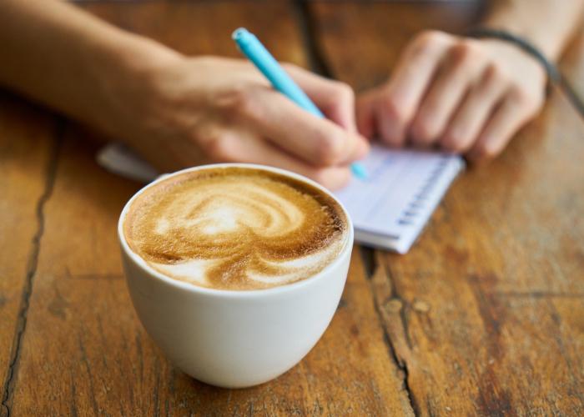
The longest visible dimension of the spiral notebook is 20.4 cm.
The breadth of the blue pen is about 1.0 cm.
In the comparison between the white ceramic cup and the spiral notebook, the closer to the camera is the white ceramic cup.
In reality, the white ceramic cup is 9.2 cm wide.
